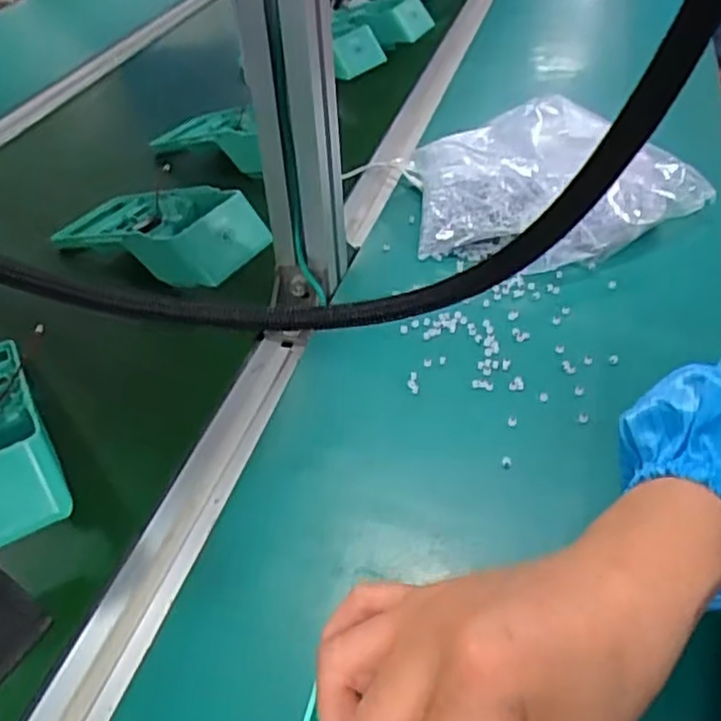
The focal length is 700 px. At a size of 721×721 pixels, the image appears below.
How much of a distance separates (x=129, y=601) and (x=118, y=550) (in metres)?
0.05

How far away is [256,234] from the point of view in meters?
0.54

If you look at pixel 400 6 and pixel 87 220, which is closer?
pixel 87 220

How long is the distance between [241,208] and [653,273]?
12.82 inches

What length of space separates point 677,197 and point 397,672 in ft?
1.57

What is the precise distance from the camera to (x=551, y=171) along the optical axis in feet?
1.83

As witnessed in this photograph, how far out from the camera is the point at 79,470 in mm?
421

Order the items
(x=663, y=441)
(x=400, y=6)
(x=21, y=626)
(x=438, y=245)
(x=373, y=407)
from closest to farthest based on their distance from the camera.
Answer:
(x=21, y=626) → (x=663, y=441) → (x=373, y=407) → (x=438, y=245) → (x=400, y=6)

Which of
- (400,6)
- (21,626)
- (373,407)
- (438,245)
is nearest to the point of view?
(21,626)

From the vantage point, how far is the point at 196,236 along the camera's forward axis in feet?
1.70

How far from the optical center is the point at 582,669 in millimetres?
226

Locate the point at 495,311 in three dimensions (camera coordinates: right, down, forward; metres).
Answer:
(0.097, -0.035, 0.508)

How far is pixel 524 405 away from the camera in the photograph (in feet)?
1.46

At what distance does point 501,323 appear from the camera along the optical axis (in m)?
0.50

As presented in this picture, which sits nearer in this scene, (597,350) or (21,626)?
(21,626)

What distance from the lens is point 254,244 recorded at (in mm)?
542

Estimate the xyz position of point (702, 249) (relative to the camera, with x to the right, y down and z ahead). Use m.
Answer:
(0.280, -0.091, 0.576)

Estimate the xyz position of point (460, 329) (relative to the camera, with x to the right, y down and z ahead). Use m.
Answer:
(0.071, -0.022, 0.495)

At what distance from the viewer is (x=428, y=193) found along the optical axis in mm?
583

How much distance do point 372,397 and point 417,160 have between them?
274 mm

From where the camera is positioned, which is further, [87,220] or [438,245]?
[87,220]

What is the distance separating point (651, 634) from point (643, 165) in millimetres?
463
